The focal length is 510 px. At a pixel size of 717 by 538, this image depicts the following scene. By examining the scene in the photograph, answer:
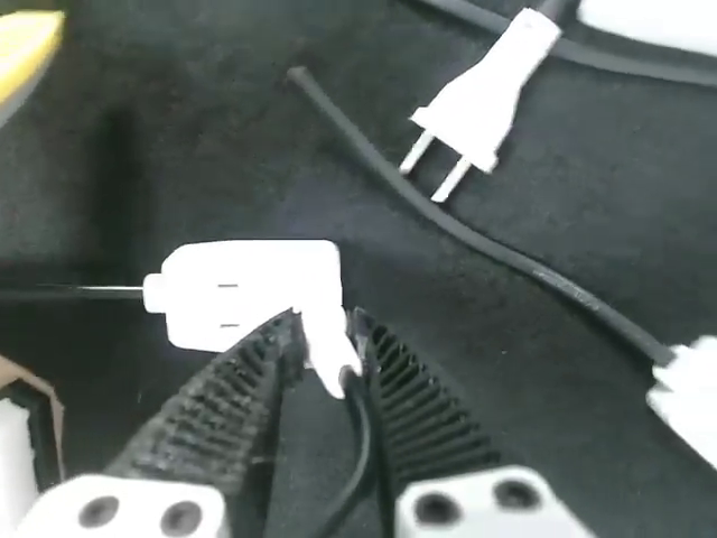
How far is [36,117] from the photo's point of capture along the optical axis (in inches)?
6.54

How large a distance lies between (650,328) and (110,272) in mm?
173

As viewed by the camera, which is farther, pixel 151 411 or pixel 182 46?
pixel 151 411

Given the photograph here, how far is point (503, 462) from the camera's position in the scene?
8.4cm

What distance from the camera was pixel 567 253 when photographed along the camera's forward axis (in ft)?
0.502

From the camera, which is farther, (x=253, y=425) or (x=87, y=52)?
(x=87, y=52)

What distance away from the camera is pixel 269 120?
0.514 ft

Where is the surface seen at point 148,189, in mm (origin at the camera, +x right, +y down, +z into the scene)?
(-66, -23, 166)

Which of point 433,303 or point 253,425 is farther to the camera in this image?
point 433,303

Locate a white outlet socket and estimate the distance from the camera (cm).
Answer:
[249,294], 15.2 cm

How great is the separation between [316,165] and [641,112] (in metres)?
0.094

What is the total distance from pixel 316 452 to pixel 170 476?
0.101m

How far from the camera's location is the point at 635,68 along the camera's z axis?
0.141 m

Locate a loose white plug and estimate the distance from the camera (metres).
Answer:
(484, 99), 0.139 metres

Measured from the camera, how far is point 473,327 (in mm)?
161

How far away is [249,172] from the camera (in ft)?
0.527

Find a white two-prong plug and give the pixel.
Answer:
(323,351)

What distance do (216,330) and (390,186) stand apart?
6.9 cm

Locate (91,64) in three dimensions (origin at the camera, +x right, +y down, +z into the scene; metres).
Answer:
(-0.082, -0.062, 0.161)

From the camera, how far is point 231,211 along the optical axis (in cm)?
16.4
